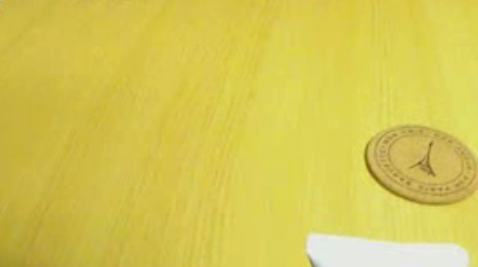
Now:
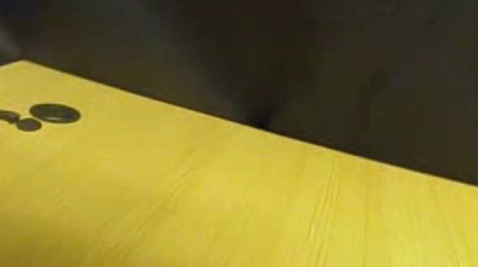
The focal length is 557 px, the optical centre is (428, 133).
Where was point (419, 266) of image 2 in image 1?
[458, 61]
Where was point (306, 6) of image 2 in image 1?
out of view
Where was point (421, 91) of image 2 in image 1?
out of view
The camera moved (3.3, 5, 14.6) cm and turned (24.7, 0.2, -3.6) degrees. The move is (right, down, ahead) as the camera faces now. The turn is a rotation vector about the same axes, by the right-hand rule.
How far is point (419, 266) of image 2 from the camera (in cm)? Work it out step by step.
Same point in image 1: (458, 61)
Lens distortion: too large to triangulate
Depth by eye ~ 41.3 cm
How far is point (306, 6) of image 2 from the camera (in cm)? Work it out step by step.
Same point in image 1: out of view, so can't triangulate
Depth by eye ~ 55.2 cm
